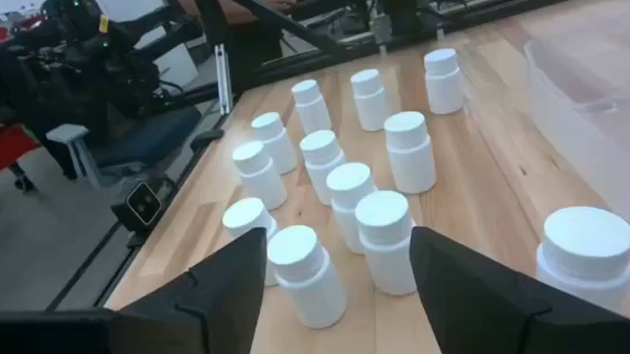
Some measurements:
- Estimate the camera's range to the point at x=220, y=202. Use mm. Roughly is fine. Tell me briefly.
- 444 millimetres or so.
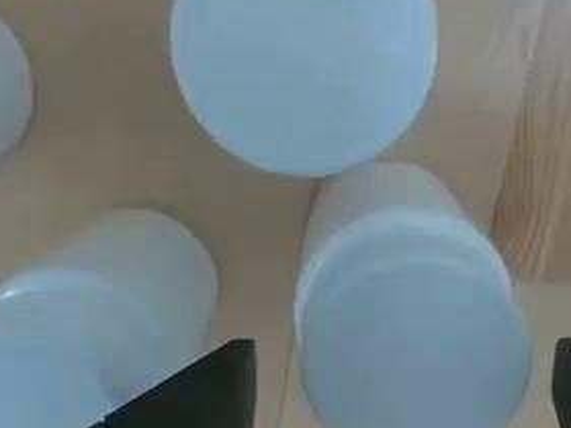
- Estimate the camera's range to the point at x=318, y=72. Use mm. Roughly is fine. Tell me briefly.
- 89 millimetres or so.
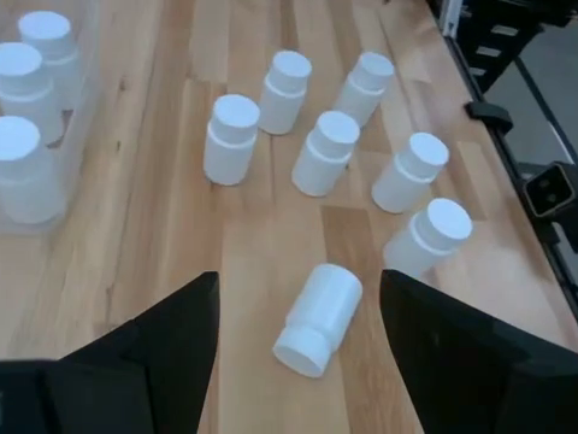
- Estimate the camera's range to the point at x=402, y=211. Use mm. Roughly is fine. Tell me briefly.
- 372 millimetres or so.
